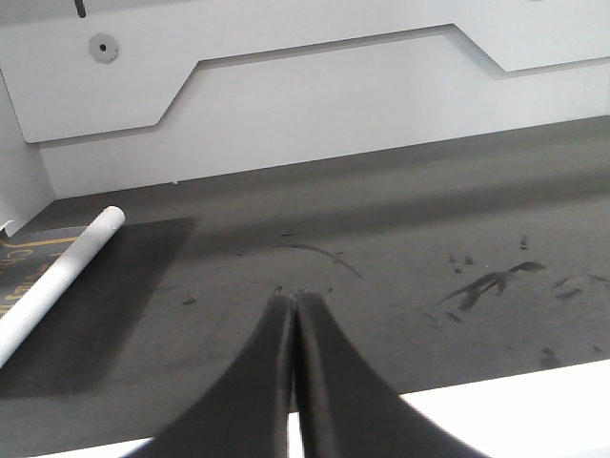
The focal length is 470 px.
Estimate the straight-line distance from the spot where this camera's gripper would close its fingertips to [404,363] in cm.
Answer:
30.7

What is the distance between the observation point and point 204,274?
595mm

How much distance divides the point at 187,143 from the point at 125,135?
0.126m

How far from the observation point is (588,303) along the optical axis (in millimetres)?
436

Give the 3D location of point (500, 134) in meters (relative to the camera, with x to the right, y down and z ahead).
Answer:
(0.451, -0.161, 1.026)

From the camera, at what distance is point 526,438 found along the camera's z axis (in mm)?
295

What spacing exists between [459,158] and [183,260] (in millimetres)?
562

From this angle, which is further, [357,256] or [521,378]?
[357,256]

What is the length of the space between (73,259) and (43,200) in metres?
0.430

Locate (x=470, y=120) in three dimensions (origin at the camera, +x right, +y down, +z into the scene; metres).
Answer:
(0.387, -0.191, 1.030)

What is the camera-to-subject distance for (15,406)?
0.411 metres

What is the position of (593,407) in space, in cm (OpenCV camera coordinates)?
(19.5, 13.0, 30.6)

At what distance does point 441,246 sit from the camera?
578 millimetres

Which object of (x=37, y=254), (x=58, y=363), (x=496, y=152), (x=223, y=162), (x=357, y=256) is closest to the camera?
(x=58, y=363)

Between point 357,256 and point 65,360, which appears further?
point 357,256

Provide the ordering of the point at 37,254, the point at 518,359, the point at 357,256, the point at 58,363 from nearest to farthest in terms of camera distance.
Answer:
the point at 518,359 → the point at 58,363 → the point at 357,256 → the point at 37,254

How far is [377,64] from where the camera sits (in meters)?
0.965

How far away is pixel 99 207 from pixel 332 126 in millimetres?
502

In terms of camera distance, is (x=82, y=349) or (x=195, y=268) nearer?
(x=82, y=349)

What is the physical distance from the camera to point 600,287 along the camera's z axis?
0.456 meters

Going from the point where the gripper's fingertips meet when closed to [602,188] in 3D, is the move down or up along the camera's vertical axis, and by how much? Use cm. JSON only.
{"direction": "up", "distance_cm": 5.9}

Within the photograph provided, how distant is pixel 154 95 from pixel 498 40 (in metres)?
0.695

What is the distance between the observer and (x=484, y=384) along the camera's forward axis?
33.5 centimetres

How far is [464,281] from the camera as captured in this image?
498mm

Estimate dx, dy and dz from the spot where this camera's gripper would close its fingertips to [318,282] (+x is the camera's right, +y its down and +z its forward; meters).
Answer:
(0.029, 0.055, 0.417)

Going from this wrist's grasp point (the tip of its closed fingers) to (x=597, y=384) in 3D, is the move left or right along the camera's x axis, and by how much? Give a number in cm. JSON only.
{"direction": "right", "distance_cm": 20.7}

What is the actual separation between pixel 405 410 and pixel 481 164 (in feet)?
2.811
